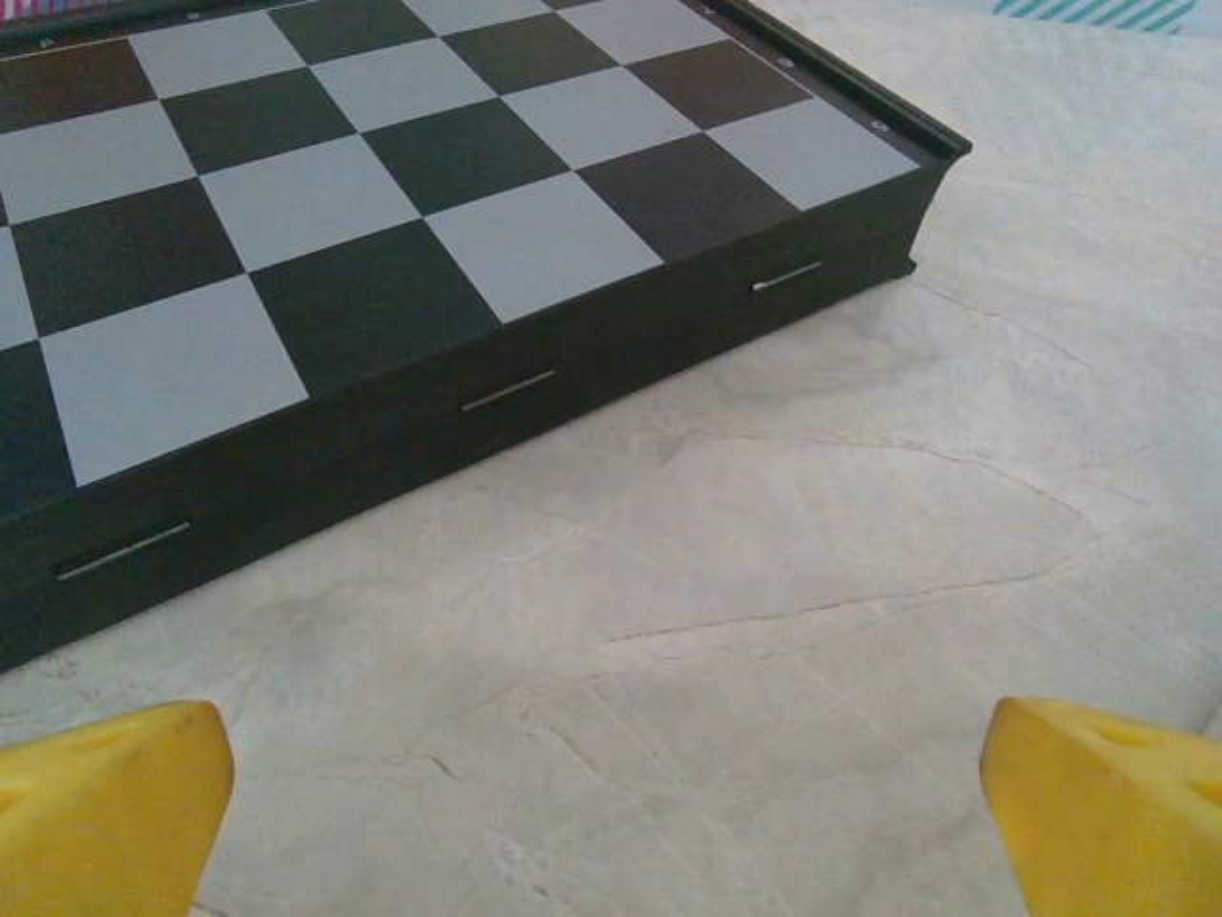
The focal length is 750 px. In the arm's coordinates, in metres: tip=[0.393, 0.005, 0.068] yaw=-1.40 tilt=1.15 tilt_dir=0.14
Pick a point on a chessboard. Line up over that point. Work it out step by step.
Chessboard: pixel (308, 230)
Where the gripper would land: (588, 840)
Offset right in the image ≈ -0.065 m
Offset up in the image ≈ 0.113 m
Image right, in the arm's axes = (cos(yaw), sin(yaw)) = (cos(-1.40), sin(-1.40)) = (0.170, -0.985)
Image up, in the arm's axes = (-sin(yaw), cos(yaw)) = (0.985, 0.170)
Move = offset right · image right + offset up · image up = -0.065 · (0.170, -0.985) + 0.113 · (0.985, 0.170) = (0.100, 0.083) m
Target = tip + move = (0.393, 0.005) + (0.100, 0.083) = (0.493, 0.088) m
Length of the move = √(0.100² + 0.083²) = 0.130 m
Lined up already (within 0.02 m)? 0.130 ≥ 0.02, so no
